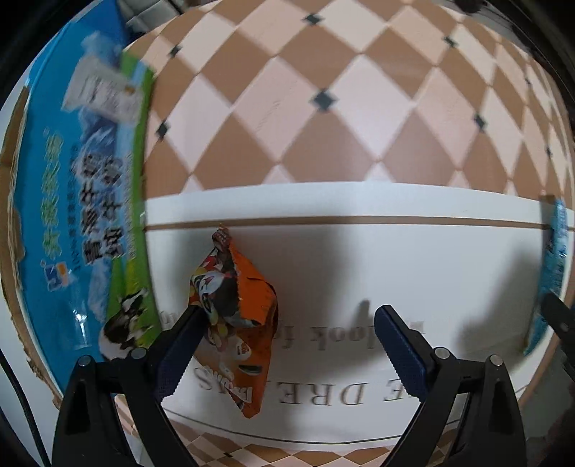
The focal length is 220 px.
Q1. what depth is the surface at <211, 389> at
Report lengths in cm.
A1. 18 centimetres.

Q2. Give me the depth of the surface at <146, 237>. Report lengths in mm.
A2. 154 millimetres.

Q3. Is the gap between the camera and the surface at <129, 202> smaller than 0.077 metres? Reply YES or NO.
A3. NO.

